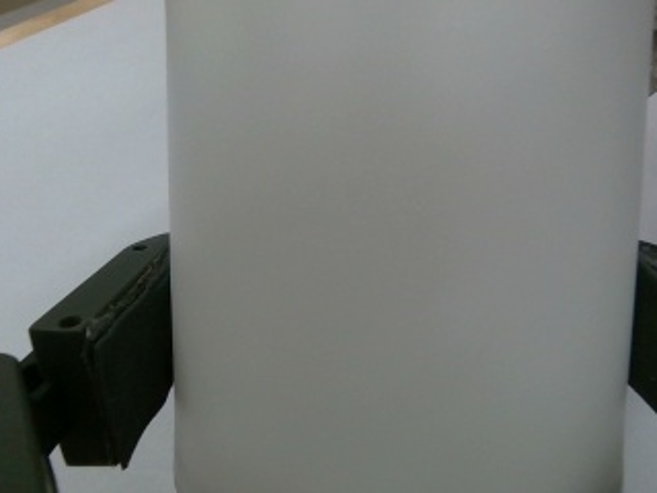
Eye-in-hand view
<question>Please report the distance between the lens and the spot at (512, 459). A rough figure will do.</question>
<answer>0.06 m or so.</answer>
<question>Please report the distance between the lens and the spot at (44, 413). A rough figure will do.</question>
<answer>0.07 m or so.</answer>
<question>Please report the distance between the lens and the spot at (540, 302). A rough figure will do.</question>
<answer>0.06 m or so.</answer>
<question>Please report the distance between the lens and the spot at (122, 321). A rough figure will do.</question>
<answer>0.07 m or so.</answer>
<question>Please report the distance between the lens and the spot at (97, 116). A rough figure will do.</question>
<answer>0.27 m or so.</answer>
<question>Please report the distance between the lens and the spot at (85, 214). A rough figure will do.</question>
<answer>0.21 m or so.</answer>
